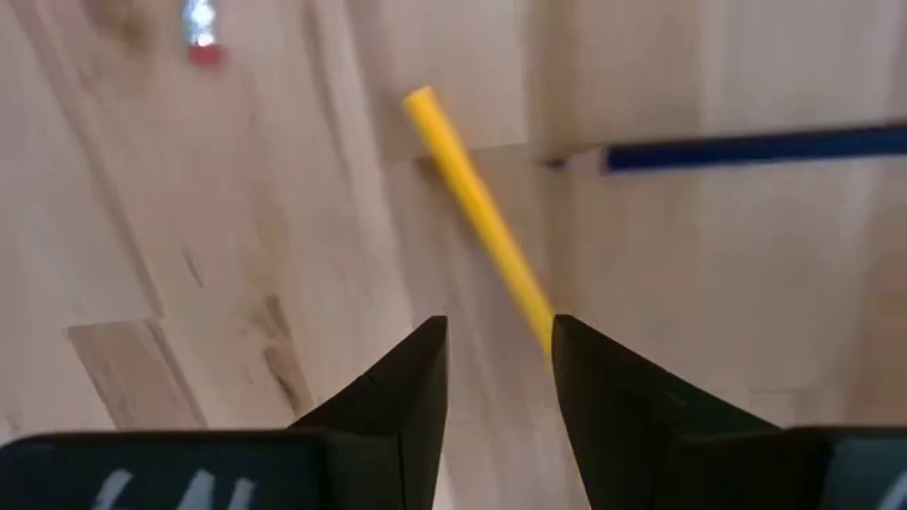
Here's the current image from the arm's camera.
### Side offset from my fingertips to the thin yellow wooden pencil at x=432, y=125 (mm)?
19 millimetres left

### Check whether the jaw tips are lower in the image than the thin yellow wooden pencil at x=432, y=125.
Yes

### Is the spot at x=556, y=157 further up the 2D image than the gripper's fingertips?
Yes

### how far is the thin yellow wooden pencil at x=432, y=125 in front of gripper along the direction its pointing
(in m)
About 0.033 metres

